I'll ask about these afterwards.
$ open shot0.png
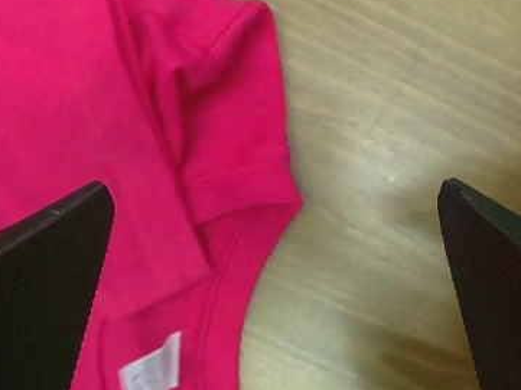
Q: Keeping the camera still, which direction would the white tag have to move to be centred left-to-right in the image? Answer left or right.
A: right
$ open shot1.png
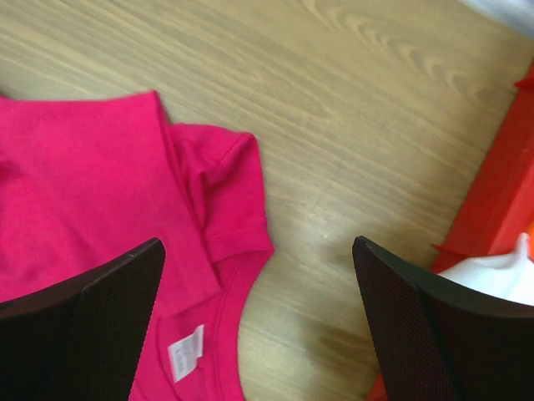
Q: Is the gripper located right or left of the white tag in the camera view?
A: right
